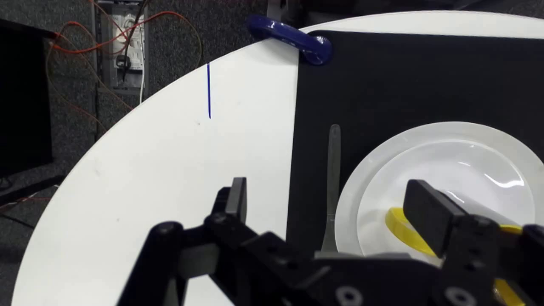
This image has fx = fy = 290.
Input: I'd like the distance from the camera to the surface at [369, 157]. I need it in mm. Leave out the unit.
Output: 329
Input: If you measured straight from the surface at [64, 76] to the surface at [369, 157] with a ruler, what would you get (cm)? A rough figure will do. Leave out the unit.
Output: 124
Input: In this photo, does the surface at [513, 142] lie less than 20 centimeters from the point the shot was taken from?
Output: No
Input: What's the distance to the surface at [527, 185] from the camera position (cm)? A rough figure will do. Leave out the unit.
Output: 32
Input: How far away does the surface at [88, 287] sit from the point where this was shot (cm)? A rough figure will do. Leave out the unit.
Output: 43
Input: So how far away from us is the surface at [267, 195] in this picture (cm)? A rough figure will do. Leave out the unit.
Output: 37
